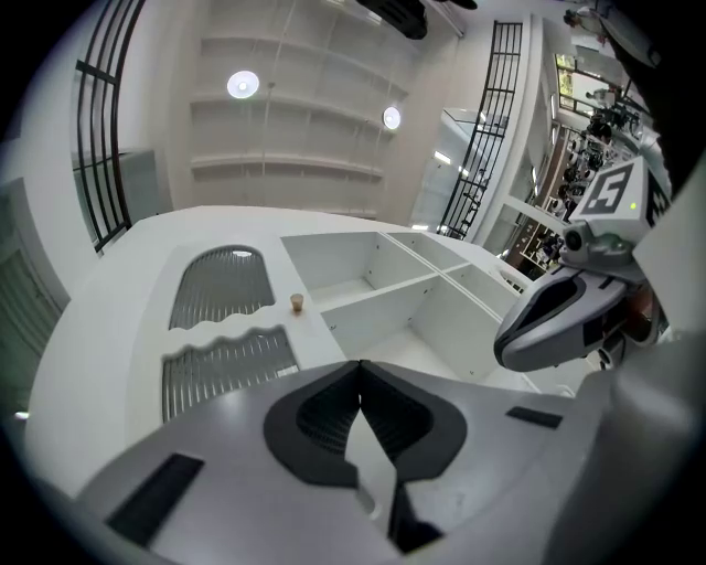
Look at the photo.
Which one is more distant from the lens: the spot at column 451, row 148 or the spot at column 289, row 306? the spot at column 451, row 148
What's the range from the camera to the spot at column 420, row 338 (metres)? 0.57 m
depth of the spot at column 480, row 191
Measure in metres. 3.56 m
